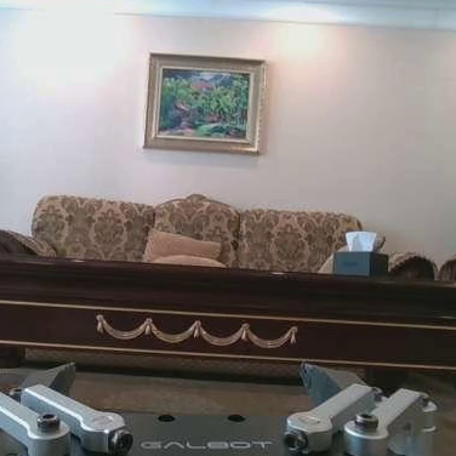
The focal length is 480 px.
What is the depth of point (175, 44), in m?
3.310
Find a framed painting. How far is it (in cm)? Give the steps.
Pixel: (205, 104)
Edges: (147, 100), (262, 107)
Size in the image = √((262 − 147)² + (107 − 100)²) = 115 px
Real size ≈ 79.6 cm
Depth = focal length × real size ÷ size in the image = 480 × 79.6 ÷ 115 = 332.2 cm
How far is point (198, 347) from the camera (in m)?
1.090
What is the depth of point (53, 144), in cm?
329.6
